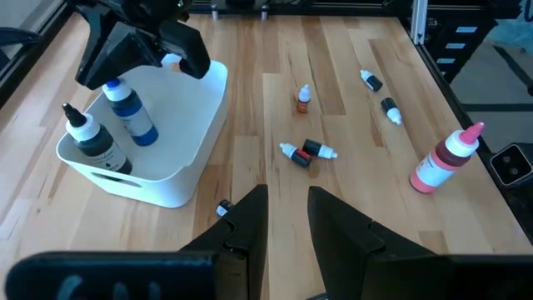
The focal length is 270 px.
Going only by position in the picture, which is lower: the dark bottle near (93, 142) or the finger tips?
the finger tips

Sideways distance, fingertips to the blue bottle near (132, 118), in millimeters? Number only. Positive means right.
-185

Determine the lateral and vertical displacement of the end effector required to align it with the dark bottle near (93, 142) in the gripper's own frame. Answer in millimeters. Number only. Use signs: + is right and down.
-198, 31

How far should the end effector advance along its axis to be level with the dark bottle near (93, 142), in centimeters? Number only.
17.6

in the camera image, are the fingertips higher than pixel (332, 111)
no

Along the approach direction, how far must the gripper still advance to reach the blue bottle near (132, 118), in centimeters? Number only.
24.0

